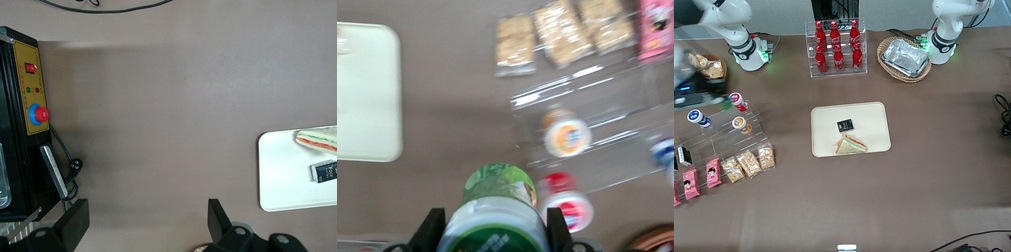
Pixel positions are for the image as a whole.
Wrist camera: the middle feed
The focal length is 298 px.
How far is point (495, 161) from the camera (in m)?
0.614
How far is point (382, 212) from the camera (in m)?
0.633
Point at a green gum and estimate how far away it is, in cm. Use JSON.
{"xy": [494, 244], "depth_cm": 12.7}
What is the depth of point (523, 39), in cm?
51.5
